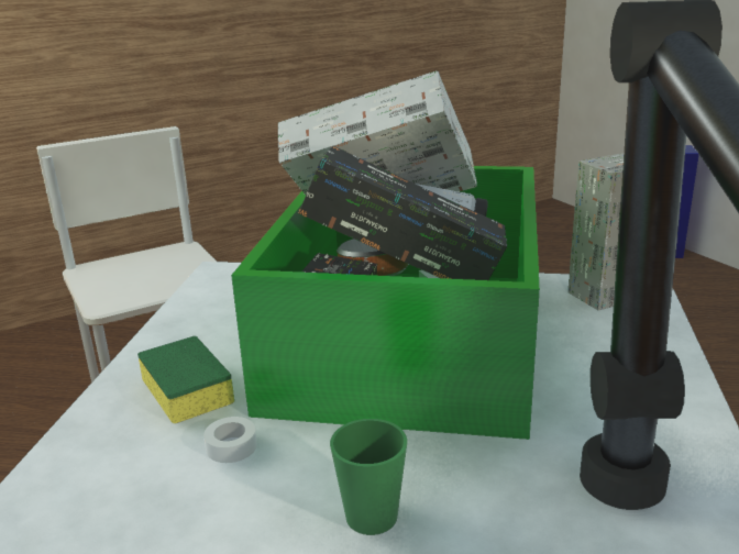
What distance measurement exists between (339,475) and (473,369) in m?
0.185

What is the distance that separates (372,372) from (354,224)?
165 millimetres

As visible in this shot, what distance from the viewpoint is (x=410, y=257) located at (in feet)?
2.702

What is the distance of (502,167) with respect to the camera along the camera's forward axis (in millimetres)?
1050

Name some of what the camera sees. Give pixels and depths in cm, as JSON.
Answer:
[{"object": "cup", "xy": [370, 482], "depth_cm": 61.4}, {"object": "box", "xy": [403, 219], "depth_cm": 80.8}, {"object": "sponge", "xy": [186, 378], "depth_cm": 82.0}]

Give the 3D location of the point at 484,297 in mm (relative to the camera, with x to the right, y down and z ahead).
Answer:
(108, 19, 704)

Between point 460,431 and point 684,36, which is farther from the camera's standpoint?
point 460,431

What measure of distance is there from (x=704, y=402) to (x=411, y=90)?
473 mm

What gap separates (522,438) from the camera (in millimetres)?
762

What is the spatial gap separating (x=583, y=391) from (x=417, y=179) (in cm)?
32.2

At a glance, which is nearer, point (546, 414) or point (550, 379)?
point (546, 414)

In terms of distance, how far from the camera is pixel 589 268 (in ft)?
3.309

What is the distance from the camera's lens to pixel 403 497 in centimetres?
69.0

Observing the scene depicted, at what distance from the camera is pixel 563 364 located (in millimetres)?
891

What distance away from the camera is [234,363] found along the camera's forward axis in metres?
0.920

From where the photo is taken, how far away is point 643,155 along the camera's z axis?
575mm

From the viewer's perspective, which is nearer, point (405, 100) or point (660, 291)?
point (660, 291)

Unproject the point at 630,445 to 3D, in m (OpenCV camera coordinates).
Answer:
(0.228, 0.147, 0.651)
